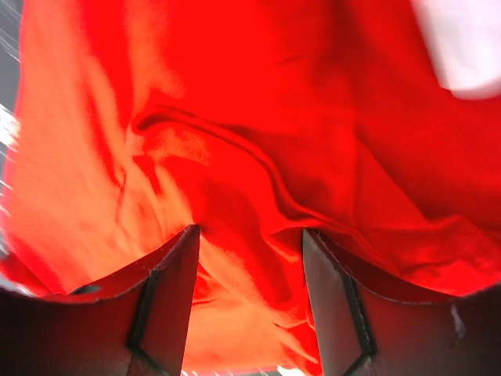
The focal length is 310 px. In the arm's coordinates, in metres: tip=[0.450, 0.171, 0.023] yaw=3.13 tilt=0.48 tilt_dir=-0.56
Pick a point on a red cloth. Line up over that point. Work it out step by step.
Red cloth: pixel (254, 121)
Where the gripper would land: (249, 231)
Error right in the image ≈ -0.002 m
Error up in the image ≈ 0.052 m
Image right, in the arm's axes = (cos(yaw), sin(yaw)) = (cos(3.13), sin(3.13)) = (-1.000, 0.012)
Image up, in the arm's axes = (-sin(yaw), cos(yaw)) = (-0.012, -1.000)
Move = error right · image right + error up · image up = -0.002 · (-1.000, 0.012) + 0.052 · (-0.012, -1.000) = (0.001, -0.052) m
Goal = tip + move = (0.450, 0.171) + (0.001, -0.052) = (0.451, 0.119) m
Distance to move = √(0.001² + (-0.052)²) = 0.052 m
Lined up already (within 0.02 m)? 0.052 ≥ 0.02, so no
